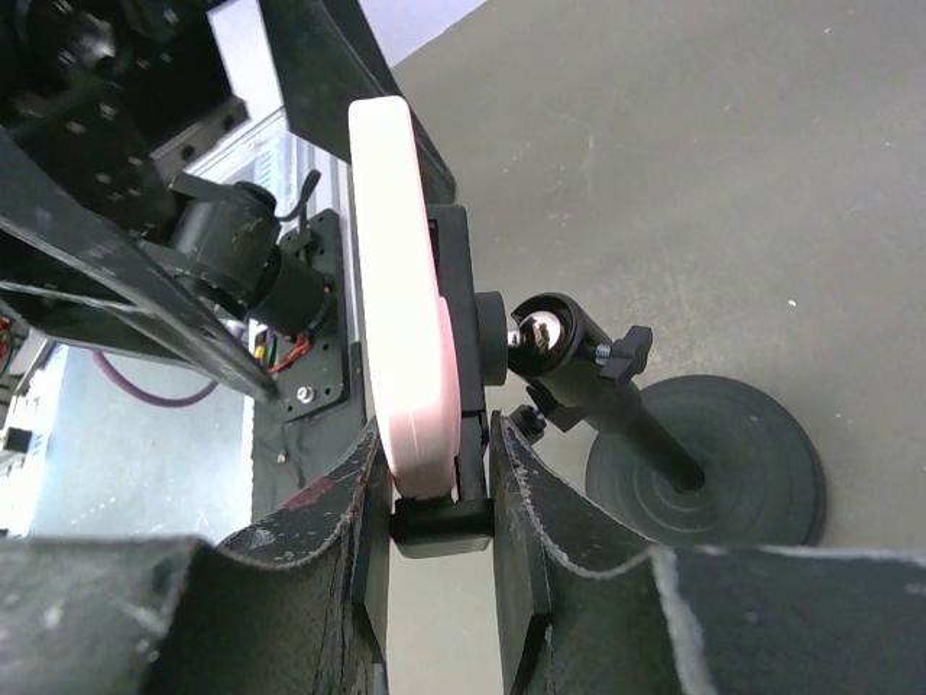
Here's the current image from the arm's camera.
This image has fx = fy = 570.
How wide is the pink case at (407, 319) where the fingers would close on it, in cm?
1.2 centimetres.
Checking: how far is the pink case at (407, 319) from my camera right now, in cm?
8.7 centimetres.
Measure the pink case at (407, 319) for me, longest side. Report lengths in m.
0.080 metres.
